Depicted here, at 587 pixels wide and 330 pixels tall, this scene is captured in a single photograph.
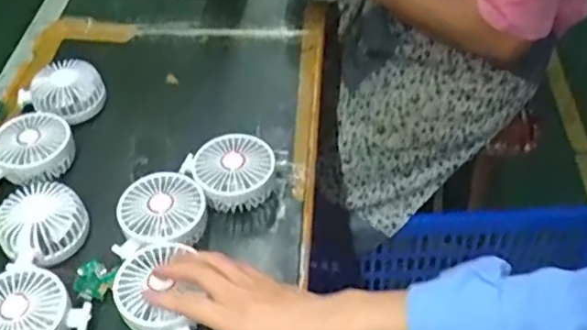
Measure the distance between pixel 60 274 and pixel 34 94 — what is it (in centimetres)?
26.4

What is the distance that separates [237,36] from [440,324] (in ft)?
1.660

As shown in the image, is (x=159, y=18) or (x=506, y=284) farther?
(x=159, y=18)

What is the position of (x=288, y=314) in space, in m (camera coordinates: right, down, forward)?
(-0.004, 0.118, 0.487)

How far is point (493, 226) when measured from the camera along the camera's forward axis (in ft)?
3.515

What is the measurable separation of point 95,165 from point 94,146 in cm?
2.8

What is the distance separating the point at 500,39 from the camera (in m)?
0.759

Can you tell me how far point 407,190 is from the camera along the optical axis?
1005 millimetres

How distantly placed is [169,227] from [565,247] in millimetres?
801

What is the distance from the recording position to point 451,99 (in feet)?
2.931

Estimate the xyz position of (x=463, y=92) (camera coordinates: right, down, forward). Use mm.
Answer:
(240, -102, 893)

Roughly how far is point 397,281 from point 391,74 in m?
0.433

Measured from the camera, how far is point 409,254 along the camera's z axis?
1.091 metres

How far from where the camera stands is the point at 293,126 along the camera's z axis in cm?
72.3

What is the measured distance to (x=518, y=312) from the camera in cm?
46.2

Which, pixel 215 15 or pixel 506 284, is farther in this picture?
pixel 215 15

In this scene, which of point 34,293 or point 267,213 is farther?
point 267,213

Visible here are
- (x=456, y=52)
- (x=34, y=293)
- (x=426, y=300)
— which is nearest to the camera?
(x=426, y=300)

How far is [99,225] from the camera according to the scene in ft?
2.072

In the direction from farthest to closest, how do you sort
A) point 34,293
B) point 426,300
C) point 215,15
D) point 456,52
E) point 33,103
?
point 215,15 → point 456,52 → point 33,103 → point 34,293 → point 426,300

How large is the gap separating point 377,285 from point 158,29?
0.618 meters

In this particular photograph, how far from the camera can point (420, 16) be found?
0.782 meters

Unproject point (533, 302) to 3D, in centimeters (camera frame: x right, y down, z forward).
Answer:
(17.8, 10.2, 46.7)
